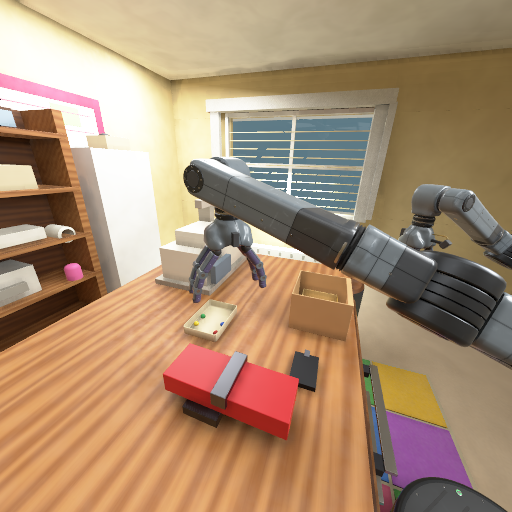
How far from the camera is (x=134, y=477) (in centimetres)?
46.4

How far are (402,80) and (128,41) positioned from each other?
3085mm

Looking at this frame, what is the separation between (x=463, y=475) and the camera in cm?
118.2

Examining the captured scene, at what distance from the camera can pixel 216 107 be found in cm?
320.4

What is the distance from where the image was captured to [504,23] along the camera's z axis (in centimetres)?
190.4

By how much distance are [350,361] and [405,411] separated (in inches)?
47.14

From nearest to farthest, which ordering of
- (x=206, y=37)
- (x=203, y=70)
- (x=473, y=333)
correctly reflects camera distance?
(x=473, y=333) → (x=206, y=37) → (x=203, y=70)

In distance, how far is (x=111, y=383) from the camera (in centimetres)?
65.7

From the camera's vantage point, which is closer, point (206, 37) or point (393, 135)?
point (206, 37)

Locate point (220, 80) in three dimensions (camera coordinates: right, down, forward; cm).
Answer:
(-51.4, -254.2, 324.7)

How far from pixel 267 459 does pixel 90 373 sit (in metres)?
0.572

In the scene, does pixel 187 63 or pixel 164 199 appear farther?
pixel 164 199

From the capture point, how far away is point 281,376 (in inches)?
23.37

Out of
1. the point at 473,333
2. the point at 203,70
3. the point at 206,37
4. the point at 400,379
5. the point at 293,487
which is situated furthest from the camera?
the point at 203,70

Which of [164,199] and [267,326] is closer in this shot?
[267,326]

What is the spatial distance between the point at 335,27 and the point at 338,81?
2.781ft

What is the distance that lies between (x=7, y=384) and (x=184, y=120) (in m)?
3.954

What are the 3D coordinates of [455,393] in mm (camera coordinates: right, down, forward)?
(1460, 1007, 1641)

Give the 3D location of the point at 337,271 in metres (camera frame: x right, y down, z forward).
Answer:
(0.513, 0.098, 1.410)

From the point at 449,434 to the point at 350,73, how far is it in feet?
11.807

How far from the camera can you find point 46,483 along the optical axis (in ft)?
1.480

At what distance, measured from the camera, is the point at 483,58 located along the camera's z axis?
235.3 centimetres

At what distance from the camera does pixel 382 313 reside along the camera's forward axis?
2.521 metres
